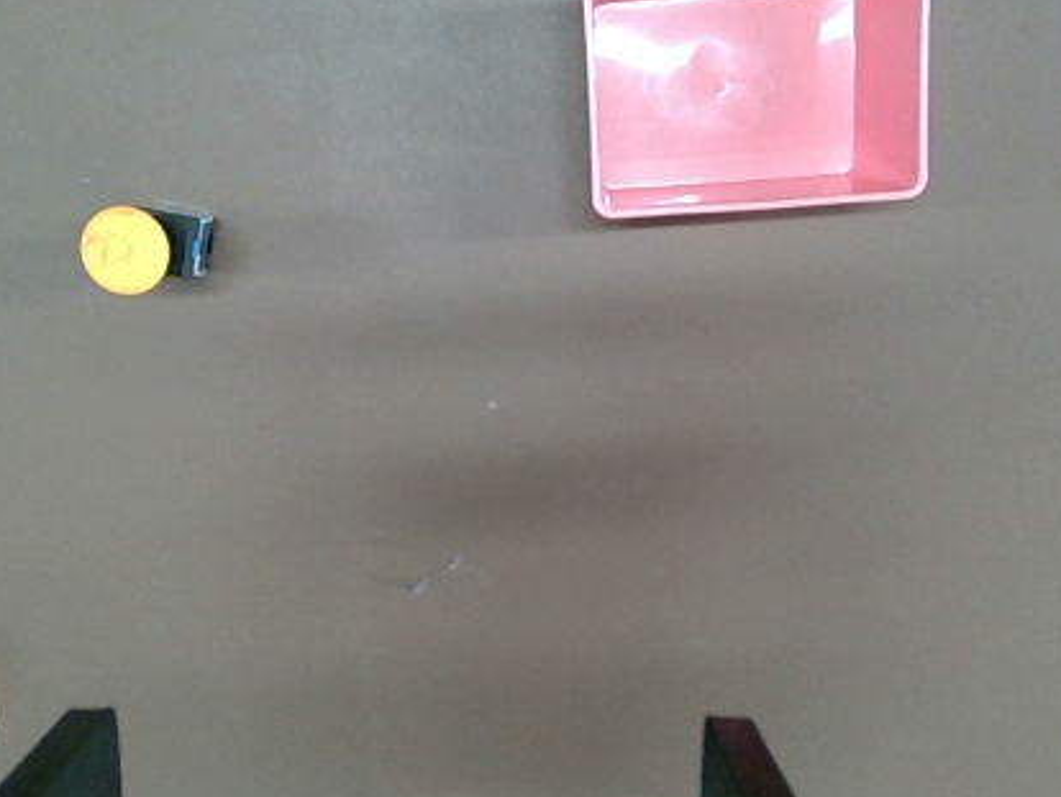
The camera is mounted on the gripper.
When the pink box near 754,70 is dragged toward the photo's centre, which side of it trails, right or left?
right
Which side of the pink box near 754,70 do I nudge, left or right, so it ends up farther from the middle of the image?
left
